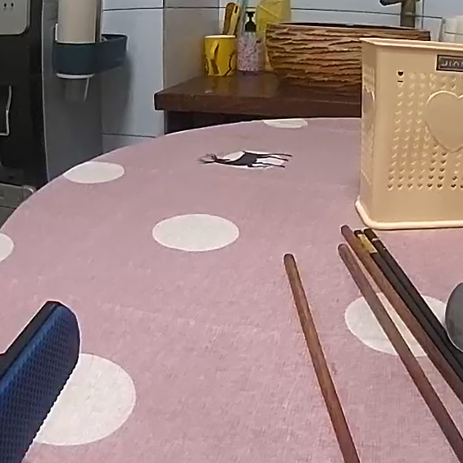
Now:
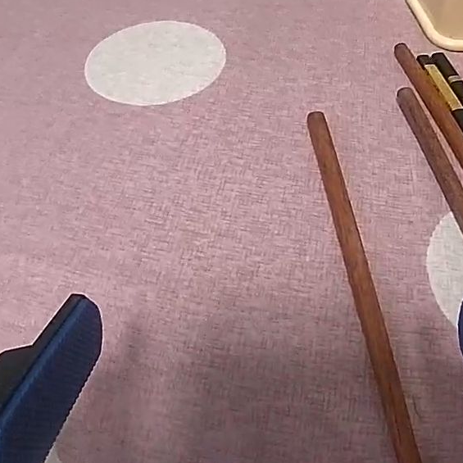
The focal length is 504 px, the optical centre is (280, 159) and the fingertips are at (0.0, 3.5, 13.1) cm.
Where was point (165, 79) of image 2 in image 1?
[202, 241]
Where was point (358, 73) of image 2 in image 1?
[317, 242]
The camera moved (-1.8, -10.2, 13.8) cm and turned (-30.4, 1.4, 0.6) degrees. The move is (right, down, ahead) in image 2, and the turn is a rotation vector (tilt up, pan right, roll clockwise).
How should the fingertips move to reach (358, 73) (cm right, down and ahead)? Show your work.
In image 1: (317, 242)
Lens distortion: small
Without the rotation = (317, 242) rotated by (30.4, -1.4, -0.6) degrees = (306, -35)
Parallax in y = -35 - 73 = -108 px
Pixels from centre = -35 - 159 = -194 px
Depth = (focal length * move down - pixels from centre * move ahead) / parallax = (504 * (-10.2) - (-194) * 13.8) / (-108) = (-5140.8 - (-2677.2)) / (-108) = -2463.6 / (-108) = 22.8 cm
Right of the camera = (x - centre x) * depth / focal length = (358 - 280) * 22.8 / 504 = 3.5 cm
Down from the camera = (y - centre y) * depth / focal length = (73 - 159) * 22.8 / 504 = -3.9 cm
Offset = (right, down, depth) - fingertips = (3.5, -3.9, 22.8) - (0.0, 3.5, 13.1) = (3.5, -7.4, 9.7) cm
Between the fingers? no
